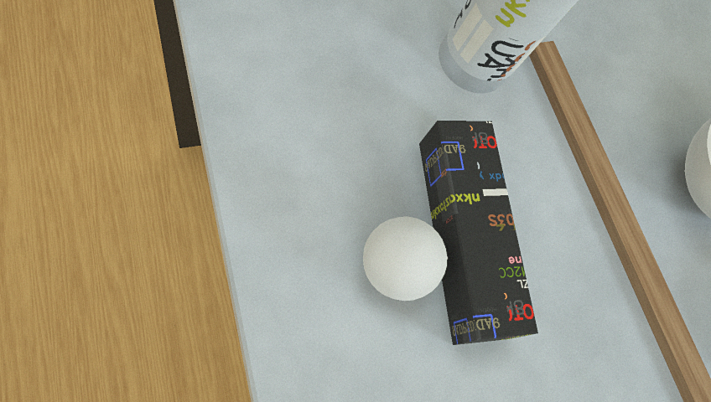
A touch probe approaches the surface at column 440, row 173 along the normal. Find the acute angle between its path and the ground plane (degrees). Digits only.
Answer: 0
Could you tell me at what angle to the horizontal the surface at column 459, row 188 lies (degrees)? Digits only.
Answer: 0
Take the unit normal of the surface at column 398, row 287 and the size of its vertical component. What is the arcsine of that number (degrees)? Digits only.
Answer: 27
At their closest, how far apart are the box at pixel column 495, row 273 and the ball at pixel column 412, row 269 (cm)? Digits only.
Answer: 0.6
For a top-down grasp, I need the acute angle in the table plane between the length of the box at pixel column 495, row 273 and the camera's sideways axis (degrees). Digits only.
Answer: 83
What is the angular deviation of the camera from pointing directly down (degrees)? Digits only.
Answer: 24
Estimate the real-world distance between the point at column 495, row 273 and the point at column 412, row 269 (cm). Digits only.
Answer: 4.9
